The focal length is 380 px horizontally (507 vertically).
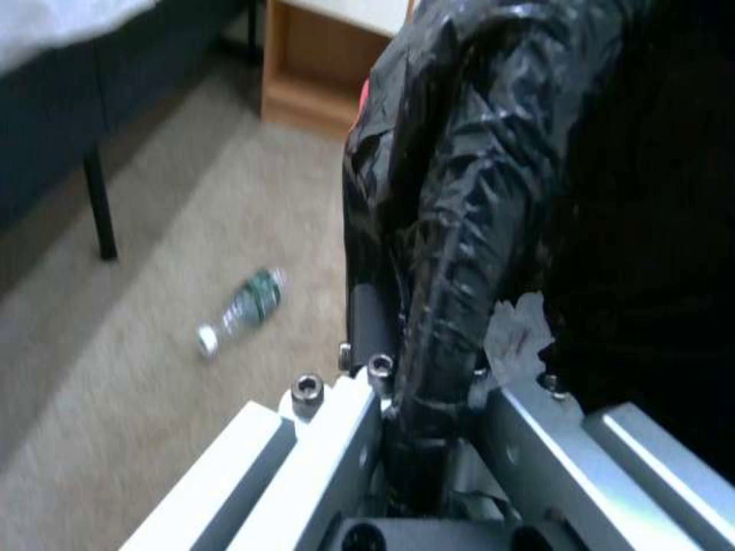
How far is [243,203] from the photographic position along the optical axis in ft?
2.852

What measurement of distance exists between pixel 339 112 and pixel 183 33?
1.623 feet

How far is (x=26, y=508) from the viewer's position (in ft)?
1.390

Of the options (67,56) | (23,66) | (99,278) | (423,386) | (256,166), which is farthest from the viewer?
(256,166)

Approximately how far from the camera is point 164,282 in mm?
677

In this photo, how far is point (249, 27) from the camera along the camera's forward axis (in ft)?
4.048

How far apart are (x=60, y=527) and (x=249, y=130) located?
84.2 cm

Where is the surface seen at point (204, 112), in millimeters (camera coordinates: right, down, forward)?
(-457, -349, 1073)

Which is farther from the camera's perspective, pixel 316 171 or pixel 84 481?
pixel 316 171

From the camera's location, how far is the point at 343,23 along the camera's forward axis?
1.239 metres

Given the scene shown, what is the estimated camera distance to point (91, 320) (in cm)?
59.1

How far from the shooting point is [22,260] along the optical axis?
24.61 inches

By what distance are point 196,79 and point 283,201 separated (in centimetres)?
54.9

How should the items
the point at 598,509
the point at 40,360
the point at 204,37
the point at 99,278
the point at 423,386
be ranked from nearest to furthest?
the point at 598,509 → the point at 423,386 → the point at 40,360 → the point at 99,278 → the point at 204,37

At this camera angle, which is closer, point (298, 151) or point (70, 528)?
point (70, 528)

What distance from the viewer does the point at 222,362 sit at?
60.3 cm

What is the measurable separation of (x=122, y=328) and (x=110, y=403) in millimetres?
110

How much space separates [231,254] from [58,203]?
1.097 ft

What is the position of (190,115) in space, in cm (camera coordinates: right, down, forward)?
(-48.5, -33.1, 104.2)

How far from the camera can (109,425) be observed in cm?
49.9

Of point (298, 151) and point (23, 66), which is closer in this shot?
point (23, 66)

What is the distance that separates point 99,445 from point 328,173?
0.710 m

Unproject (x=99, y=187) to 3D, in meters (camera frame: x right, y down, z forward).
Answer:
(-0.445, -0.109, 0.626)
